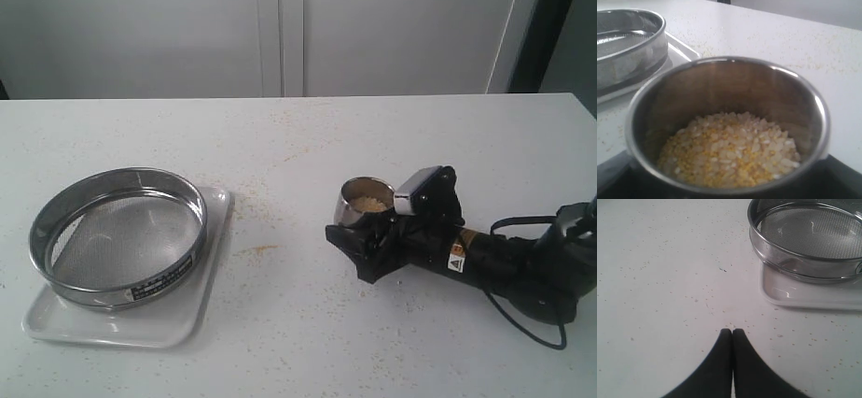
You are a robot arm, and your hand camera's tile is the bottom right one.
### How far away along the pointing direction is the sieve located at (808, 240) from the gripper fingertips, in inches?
9.1in

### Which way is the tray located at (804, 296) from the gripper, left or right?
right

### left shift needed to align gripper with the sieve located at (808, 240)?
no

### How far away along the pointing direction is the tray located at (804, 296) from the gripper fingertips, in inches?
6.0in

